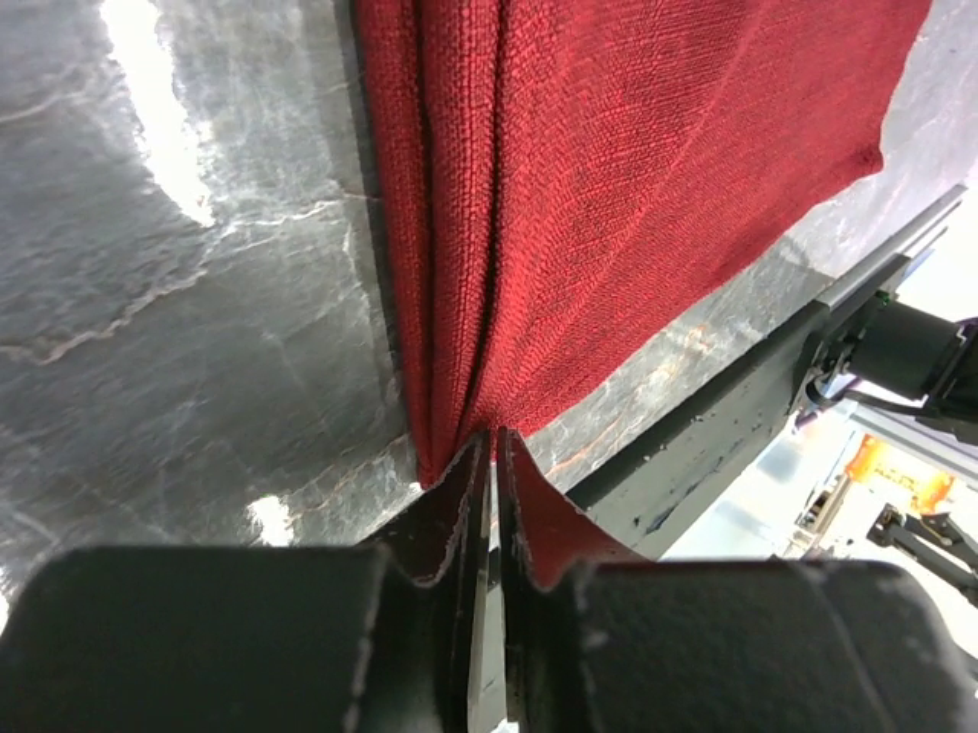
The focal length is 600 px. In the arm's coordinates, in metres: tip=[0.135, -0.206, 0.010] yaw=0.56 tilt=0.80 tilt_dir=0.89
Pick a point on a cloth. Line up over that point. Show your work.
Cloth: at (592, 159)
Spot straight below the gripper: (490, 444)
Error right in the picture ≈ 0.034 m
Error up in the picture ≈ 0.062 m
Picture right, in the arm's axes = (cos(yaw), sin(yaw)) = (cos(0.56), sin(0.56)) = (0.847, 0.531)
Picture up, in the arm's axes = (-sin(yaw), cos(yaw)) = (-0.531, 0.847)
Move = error right × picture right + error up × picture up = 0.034 × (0.847, 0.531) + 0.062 × (-0.531, 0.847) = (-0.004, 0.071) m
Goal = tip + move = (0.135, -0.206) + (-0.004, 0.071) = (0.131, -0.135) m
Length of the move = √((-0.004)² + 0.071²) = 0.071 m
Lined up to begin with (within 0.02 m)? 0.071 ≥ 0.02, so no
